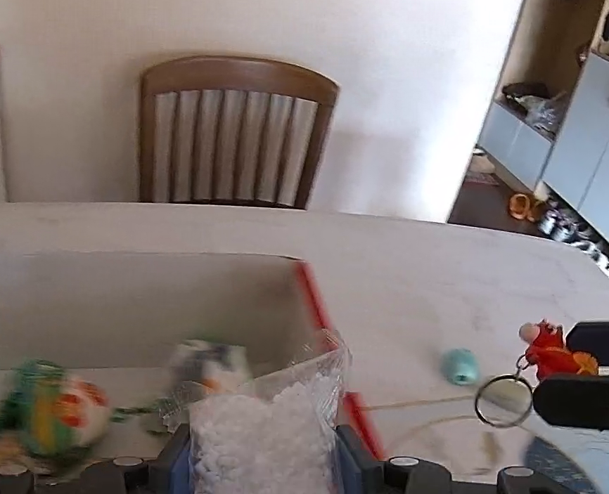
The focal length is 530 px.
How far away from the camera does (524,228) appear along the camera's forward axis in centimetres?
262.4

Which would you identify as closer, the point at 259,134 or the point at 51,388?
the point at 51,388

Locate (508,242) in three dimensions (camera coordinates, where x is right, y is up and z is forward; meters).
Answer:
(0.299, 0.012, 0.736)

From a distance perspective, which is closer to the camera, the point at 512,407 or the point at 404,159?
the point at 512,407

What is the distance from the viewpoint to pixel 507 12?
4.242 ft

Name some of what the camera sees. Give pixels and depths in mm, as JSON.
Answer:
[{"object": "dragon", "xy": [549, 346], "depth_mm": 190}, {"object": "white toy", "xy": [212, 367], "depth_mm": 323}, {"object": "white table", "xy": [412, 265], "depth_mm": 622}, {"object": "wooden chair", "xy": [236, 138], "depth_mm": 1245}]

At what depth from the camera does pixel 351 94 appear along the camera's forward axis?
1335mm

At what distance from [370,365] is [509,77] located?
3.12 m

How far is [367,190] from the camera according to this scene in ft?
5.01

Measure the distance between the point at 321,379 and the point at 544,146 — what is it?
297.7cm

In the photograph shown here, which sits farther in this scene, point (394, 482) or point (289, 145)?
point (289, 145)

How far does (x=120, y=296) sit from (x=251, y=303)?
0.322 feet

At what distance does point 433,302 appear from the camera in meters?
0.57

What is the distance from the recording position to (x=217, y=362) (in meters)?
0.33

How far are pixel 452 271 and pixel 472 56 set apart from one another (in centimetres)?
96.5

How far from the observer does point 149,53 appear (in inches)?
44.00

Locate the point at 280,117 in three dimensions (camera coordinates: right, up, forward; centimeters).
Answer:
(-5.5, 31.4, 124.3)

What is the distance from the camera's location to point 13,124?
1.10m
